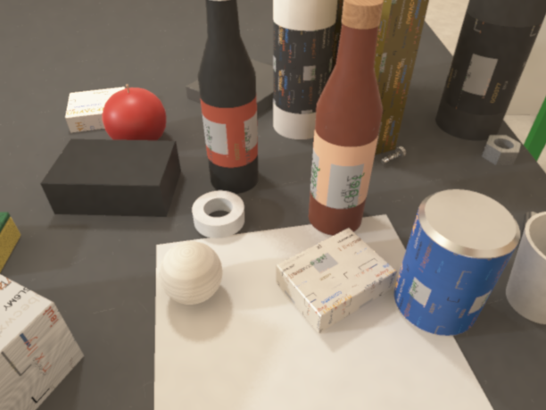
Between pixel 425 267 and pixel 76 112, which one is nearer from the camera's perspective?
pixel 425 267

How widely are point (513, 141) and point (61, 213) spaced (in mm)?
565

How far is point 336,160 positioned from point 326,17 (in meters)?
0.20

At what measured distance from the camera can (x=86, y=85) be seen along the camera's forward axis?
728 millimetres

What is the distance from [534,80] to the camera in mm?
1891

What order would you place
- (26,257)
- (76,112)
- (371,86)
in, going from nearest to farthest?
(371,86), (26,257), (76,112)

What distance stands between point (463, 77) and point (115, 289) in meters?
0.49

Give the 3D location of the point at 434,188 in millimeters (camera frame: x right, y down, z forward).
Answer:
(196, -20, 530)

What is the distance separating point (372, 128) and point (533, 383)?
24.6 cm

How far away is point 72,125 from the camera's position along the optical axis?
614 mm

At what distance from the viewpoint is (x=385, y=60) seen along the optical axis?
0.49 metres

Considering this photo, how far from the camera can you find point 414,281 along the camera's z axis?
0.36 metres

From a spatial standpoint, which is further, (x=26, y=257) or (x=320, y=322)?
(x=26, y=257)

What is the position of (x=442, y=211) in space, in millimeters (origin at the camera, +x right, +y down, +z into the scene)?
(130, 5, 337)

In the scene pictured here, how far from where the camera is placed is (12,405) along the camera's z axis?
311 mm

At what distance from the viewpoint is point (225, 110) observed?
446 mm

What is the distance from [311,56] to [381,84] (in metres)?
0.09

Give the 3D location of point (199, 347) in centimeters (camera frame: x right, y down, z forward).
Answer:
(-6.3, 12.1, 37.2)

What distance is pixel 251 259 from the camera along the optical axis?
1.459ft

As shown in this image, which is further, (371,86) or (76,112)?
(76,112)

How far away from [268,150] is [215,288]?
25.4 cm

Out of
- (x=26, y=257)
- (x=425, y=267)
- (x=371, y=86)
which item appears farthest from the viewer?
(x=26, y=257)

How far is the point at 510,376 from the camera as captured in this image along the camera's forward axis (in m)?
0.35
